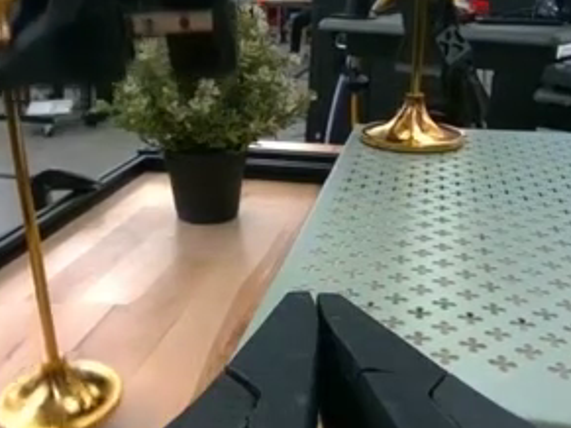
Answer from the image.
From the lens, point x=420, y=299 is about 23.2 cm away.
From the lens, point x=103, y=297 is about 49.7 cm away.
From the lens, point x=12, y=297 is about 48.5 cm away.
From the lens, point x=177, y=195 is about 61.5 cm away.
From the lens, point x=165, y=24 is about 33.7 cm away.
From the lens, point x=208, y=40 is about 34.4 cm away.
